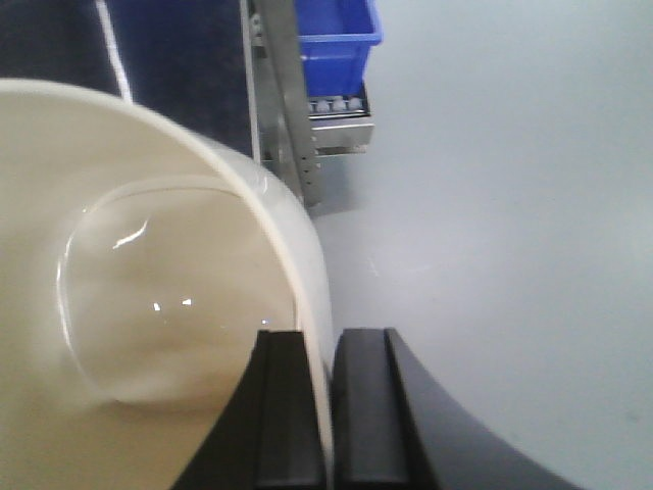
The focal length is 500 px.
please estimate depth for the point at (172, 31)
Report lengths in cm. Leave out the unit. 44.7
Find the distance between the point at (407, 401) and the camera. Report lengths in cm. Leave out the unit. 8.7
From the camera's point of view, which is nearer: the point at (211, 251) or the point at (391, 476)? point at (391, 476)
how far is the point at (643, 199) from the point at (172, 31) in real life
Report lengths in cm. Leave out the unit. 119.1
The point at (643, 199) and the point at (519, 359): which one is nearer to the camera? point at (519, 359)
